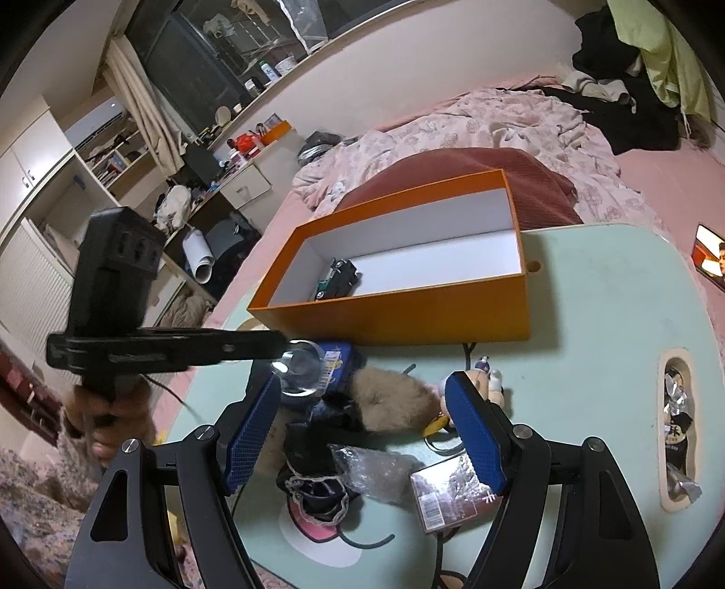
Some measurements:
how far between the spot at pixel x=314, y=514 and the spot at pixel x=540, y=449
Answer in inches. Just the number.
4.9
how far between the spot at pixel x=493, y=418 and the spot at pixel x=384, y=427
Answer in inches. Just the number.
3.2
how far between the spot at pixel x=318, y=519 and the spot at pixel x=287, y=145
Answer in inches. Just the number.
53.4
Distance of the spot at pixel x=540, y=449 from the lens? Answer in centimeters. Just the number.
5.7
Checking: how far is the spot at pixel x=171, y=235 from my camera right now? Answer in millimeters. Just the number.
1179
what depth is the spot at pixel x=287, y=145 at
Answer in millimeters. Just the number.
1117
